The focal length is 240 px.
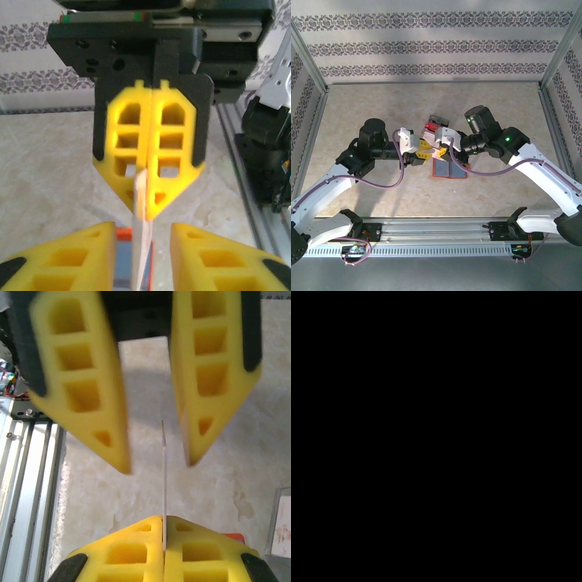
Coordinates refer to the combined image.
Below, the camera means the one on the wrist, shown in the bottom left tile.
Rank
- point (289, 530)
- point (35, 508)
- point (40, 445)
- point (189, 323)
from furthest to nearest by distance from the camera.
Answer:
point (40, 445)
point (35, 508)
point (289, 530)
point (189, 323)

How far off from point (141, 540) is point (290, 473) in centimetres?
38.5

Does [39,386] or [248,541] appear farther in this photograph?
[248,541]

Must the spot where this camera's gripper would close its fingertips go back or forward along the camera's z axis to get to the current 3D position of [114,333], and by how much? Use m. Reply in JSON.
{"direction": "forward", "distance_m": 0.033}

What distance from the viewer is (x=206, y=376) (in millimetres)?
80

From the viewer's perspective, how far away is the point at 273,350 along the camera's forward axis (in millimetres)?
505

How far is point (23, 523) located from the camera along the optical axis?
341mm

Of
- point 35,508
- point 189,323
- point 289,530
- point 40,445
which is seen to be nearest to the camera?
point 189,323

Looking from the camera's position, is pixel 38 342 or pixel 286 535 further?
pixel 286 535

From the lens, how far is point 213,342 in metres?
0.078

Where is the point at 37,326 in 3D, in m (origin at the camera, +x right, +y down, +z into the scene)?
(-0.032, -0.032, 0.072)

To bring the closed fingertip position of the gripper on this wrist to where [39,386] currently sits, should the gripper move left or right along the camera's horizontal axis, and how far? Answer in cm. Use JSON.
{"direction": "left", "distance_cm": 3.9}

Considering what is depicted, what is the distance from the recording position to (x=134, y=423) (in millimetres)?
418

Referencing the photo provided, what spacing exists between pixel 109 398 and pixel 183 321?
3.3cm

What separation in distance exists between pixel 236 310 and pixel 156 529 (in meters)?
0.074

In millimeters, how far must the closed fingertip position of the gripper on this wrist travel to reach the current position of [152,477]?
281

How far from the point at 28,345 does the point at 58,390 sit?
1.6cm

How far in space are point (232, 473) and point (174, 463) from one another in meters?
0.094

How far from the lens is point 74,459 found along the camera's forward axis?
0.388 meters

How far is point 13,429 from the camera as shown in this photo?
0.412m

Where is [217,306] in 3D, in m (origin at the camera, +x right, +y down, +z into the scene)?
(0.023, -0.042, 0.076)

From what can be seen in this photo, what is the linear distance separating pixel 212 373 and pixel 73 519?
32.5cm

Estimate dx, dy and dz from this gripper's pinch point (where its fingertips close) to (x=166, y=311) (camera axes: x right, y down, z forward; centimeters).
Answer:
(0.4, -9.7, 2.3)

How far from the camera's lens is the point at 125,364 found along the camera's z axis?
483mm

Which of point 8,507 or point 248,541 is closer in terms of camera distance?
point 248,541

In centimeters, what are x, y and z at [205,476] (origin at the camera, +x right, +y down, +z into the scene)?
(9.6, 6.4, 37.2)

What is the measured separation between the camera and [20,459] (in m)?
0.388
